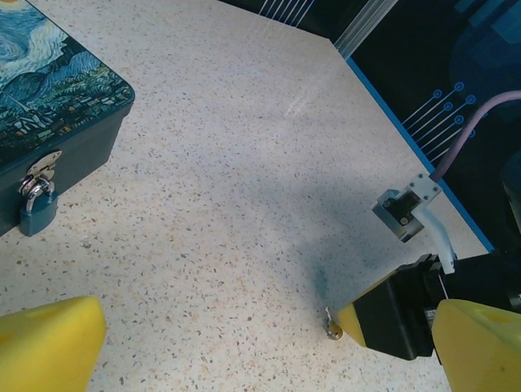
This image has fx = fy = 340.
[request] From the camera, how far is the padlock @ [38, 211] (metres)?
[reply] 0.209 metres
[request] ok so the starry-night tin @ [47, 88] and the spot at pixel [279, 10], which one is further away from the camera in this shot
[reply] The spot at pixel [279, 10]
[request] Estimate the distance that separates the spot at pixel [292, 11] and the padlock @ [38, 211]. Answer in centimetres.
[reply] 67.2 centimetres
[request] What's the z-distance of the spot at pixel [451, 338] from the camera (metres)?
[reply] 0.085 metres
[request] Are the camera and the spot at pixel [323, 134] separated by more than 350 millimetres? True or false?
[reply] True
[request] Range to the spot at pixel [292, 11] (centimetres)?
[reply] 70.7 centimetres
